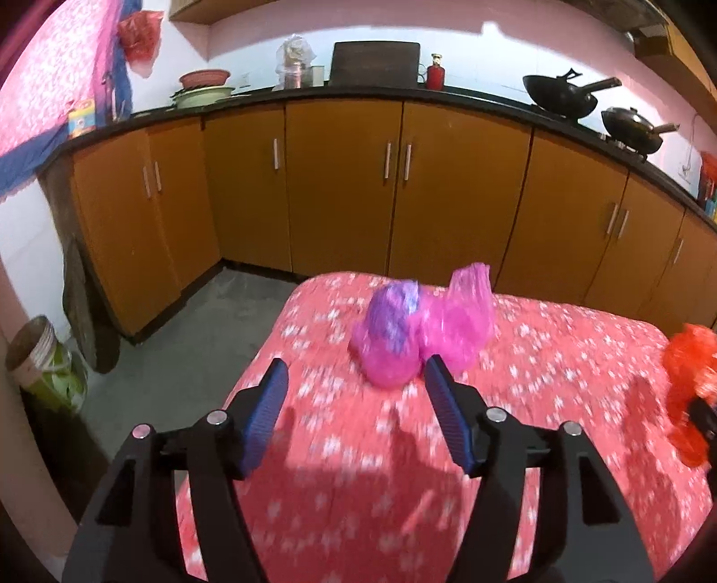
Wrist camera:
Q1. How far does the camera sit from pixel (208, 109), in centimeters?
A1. I'd say 76.4 centimeters.

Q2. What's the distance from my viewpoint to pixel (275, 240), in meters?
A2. Around 1.030 meters.

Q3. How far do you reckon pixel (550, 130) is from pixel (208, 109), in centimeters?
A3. roughly 115.6 centimeters

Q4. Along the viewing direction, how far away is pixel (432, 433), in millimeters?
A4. Pixel (432, 433) sits about 161 millimeters away.

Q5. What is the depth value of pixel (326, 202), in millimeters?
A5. I'd say 880 millimeters.

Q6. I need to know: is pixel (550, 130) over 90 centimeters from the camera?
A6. no

